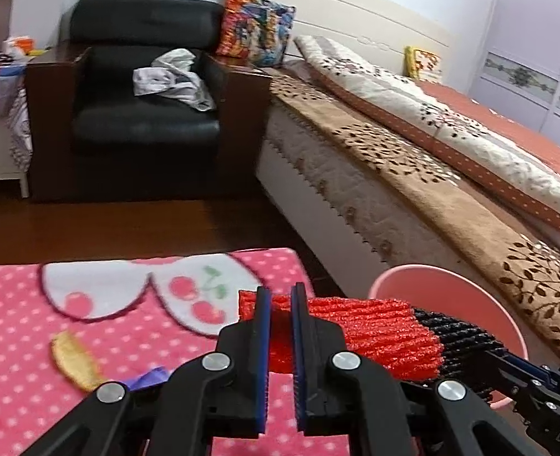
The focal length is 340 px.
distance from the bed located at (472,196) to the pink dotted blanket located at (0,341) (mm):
912
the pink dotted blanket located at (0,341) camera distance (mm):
219
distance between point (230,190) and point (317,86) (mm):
587
